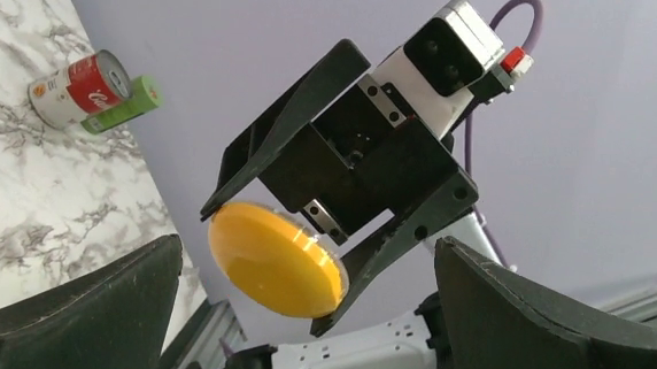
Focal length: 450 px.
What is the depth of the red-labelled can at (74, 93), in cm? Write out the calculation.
Real size ≈ 11.5 cm
Edges: (36, 111), (124, 71)
Apparent size = sqrt((124 - 36)^2 + (111 - 71)^2) = 97 px
Distance = focal length * real size / apparent size = 450 * 11.5 / 97 = 53.4 cm
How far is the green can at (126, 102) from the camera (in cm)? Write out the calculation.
Real size ≈ 11.8 cm
Edges: (82, 125), (158, 87)
Apparent size = sqrt((158 - 82)^2 + (125 - 87)^2) = 85 px
Distance = focal length * real size / apparent size = 450 * 11.8 / 85 = 62.5 cm
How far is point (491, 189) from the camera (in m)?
0.799
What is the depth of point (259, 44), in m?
0.794
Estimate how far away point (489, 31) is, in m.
0.244
